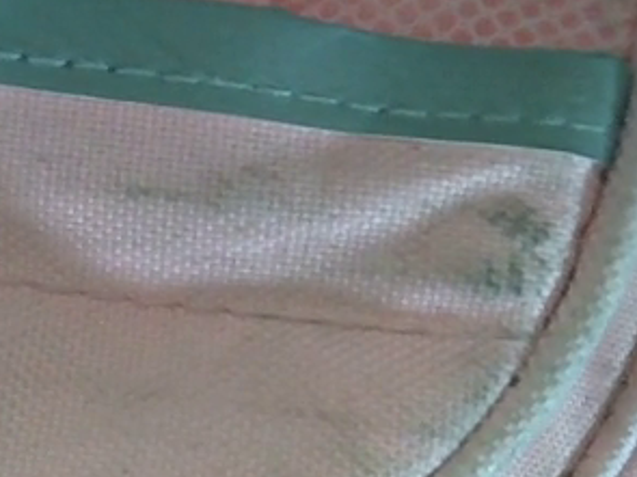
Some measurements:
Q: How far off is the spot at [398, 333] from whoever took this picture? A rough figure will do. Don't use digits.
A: eighty millimetres
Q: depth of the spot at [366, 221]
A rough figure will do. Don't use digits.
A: eighty millimetres
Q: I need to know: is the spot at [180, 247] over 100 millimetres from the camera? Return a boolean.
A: false
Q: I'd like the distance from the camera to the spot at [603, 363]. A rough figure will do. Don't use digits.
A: ninety-eight millimetres
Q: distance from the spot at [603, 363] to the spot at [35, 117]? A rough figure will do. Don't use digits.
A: sixty-seven millimetres
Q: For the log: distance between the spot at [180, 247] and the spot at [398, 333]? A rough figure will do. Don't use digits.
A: twenty-two millimetres
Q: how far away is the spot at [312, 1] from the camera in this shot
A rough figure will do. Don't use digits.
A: eighty-one millimetres
